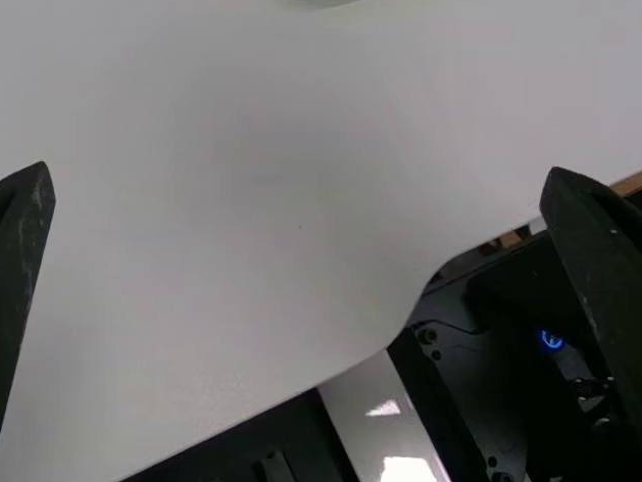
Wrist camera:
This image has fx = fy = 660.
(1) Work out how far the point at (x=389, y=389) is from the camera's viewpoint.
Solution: It's 0.332 m away.
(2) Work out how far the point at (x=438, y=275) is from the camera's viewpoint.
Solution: It's 0.316 m away.
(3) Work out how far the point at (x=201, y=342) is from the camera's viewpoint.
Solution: It's 0.268 m away.
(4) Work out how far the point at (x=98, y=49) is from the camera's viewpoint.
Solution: It's 0.288 m away.
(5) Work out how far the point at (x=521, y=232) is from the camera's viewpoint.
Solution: It's 0.349 m away.
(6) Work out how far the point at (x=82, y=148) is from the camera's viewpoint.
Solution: It's 0.273 m away.
